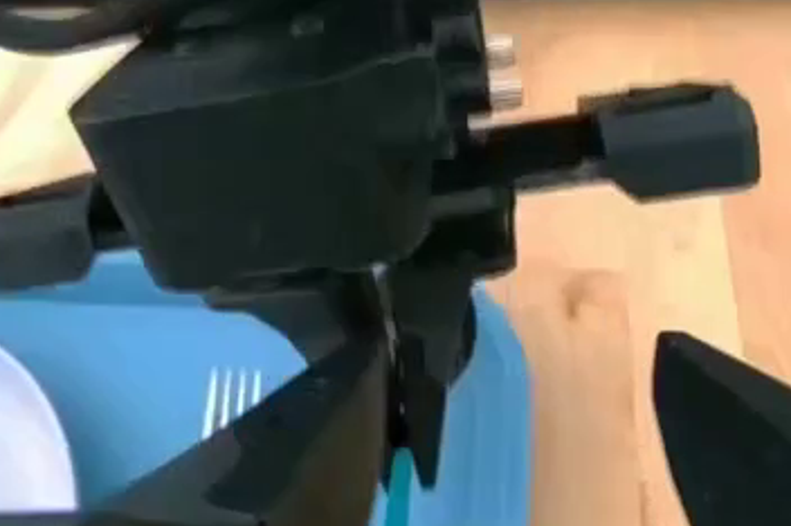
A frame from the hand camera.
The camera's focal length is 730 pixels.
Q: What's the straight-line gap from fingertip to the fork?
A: Approx. 23.8cm
